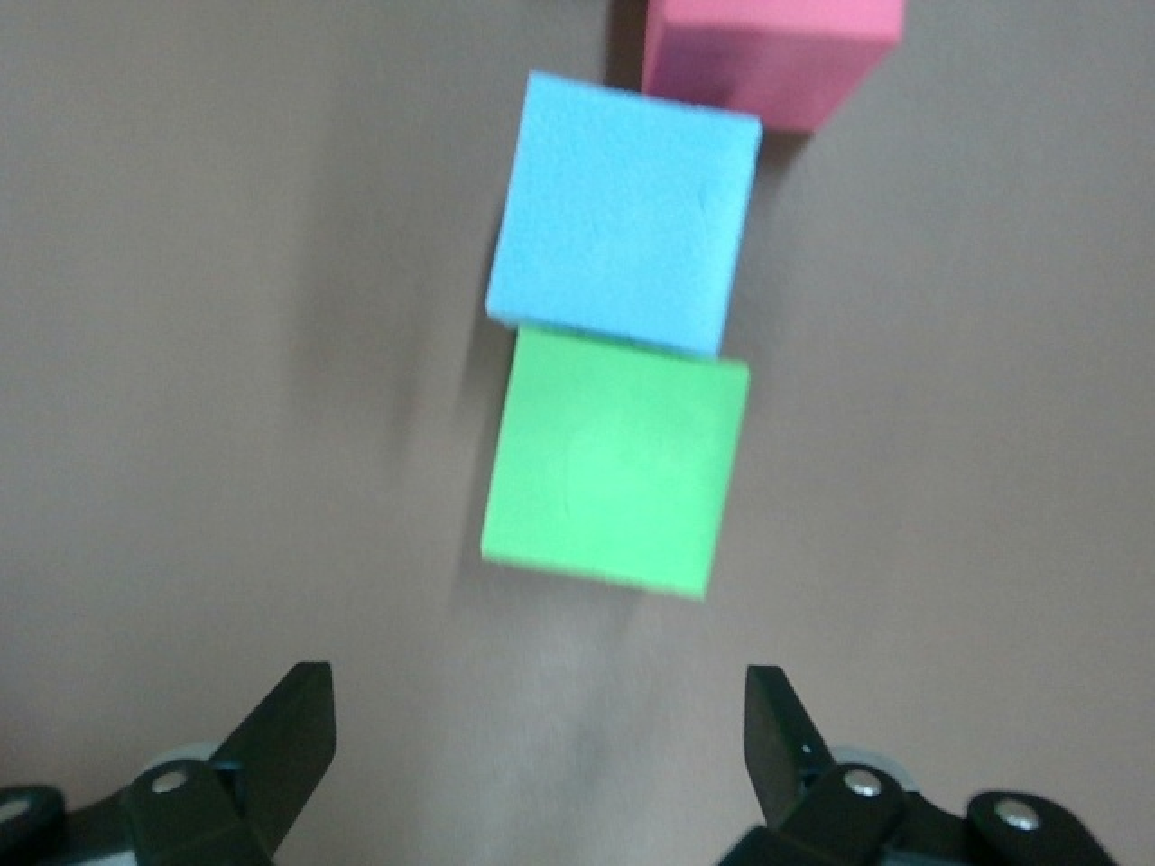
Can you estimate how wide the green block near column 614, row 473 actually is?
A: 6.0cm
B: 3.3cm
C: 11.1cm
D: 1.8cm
A: 6.0cm
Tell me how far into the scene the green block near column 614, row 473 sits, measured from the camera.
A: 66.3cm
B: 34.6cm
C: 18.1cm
C: 18.1cm
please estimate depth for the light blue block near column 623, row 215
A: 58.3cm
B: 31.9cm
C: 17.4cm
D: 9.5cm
C: 17.4cm
